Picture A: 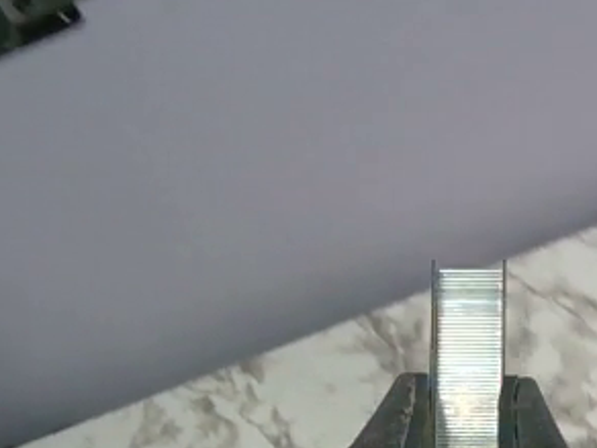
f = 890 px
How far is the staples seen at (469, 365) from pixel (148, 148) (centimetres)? I'd say 66.4 centimeters.
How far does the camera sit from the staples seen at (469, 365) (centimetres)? Its depth is about 13.9 centimeters.
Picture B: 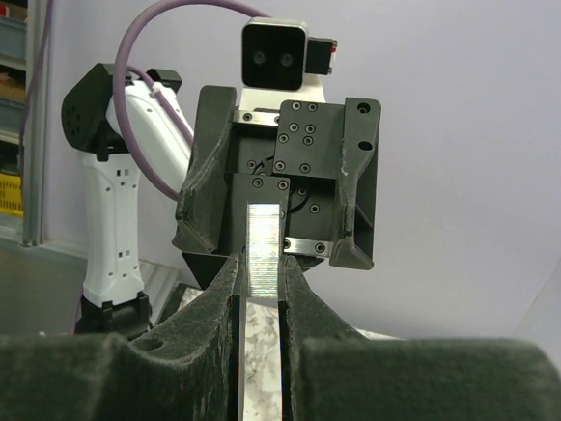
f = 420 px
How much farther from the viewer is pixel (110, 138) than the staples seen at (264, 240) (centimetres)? By about 32.3 centimeters.
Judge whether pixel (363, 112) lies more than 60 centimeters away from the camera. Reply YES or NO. NO
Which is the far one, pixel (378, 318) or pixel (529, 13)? It would be pixel (378, 318).
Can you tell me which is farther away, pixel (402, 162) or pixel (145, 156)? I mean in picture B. Looks like pixel (402, 162).
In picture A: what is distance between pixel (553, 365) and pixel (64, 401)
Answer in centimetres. 43.6 centimeters
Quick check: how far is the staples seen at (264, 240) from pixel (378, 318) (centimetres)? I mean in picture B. Somewhere around 83.7 centimeters.
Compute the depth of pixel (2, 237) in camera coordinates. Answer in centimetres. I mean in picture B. The camera is 83.0 centimeters from pixel (2, 237).
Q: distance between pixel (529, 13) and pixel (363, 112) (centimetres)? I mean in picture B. Roughly 61.5 centimeters.
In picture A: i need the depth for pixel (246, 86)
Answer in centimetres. Close to 78.5 centimeters.
